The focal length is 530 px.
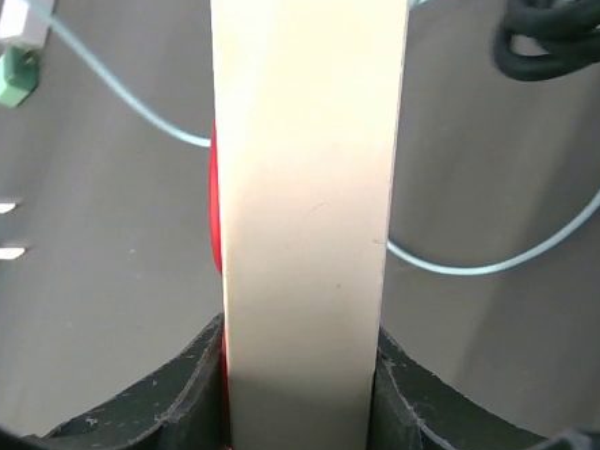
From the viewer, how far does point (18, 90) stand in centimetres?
53.1

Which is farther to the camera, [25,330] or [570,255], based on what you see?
[25,330]

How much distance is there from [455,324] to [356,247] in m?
0.162

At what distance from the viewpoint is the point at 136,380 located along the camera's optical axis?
1.185 feet

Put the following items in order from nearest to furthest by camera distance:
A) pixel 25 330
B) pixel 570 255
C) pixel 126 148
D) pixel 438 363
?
pixel 570 255 → pixel 438 363 → pixel 126 148 → pixel 25 330

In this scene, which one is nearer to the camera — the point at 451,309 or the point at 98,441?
the point at 98,441

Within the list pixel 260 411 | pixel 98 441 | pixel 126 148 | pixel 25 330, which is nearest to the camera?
pixel 98 441

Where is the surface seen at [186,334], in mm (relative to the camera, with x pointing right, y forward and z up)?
(-73, 339, -70)

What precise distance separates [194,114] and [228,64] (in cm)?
31.0

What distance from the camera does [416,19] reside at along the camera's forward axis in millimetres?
280

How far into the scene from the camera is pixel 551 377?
205 millimetres

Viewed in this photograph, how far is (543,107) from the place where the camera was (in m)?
0.230

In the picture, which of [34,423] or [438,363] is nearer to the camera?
[438,363]

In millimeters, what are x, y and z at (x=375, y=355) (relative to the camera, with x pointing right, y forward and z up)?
(14, 98, -24)

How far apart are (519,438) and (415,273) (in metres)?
0.186

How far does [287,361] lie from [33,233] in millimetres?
462

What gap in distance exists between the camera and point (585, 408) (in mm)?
196

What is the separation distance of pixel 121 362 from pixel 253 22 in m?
0.346

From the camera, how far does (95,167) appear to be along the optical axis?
444 millimetres

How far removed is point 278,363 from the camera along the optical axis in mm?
98

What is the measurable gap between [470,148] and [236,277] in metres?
0.186

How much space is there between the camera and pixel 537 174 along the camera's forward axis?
0.742 feet

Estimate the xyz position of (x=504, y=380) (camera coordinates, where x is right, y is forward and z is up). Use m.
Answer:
(0.086, 0.216, -0.065)
